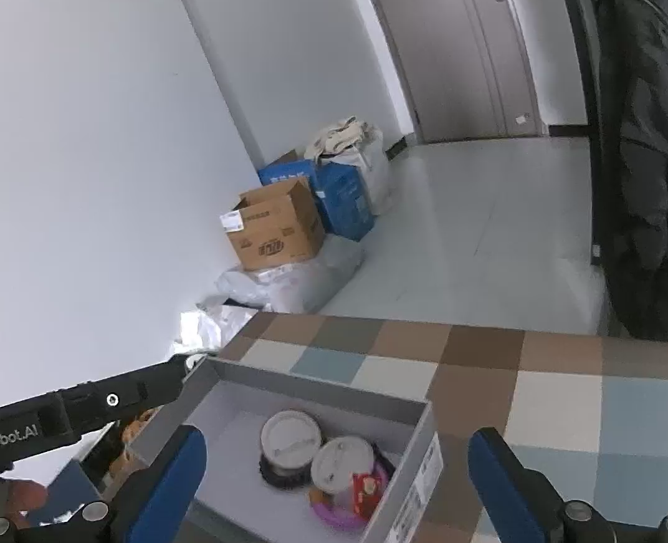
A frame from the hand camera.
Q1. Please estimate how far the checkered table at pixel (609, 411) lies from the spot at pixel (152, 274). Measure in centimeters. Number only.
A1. 113.4

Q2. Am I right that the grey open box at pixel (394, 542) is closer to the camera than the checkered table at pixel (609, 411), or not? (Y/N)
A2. Y

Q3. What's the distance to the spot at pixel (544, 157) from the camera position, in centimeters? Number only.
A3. 174.1

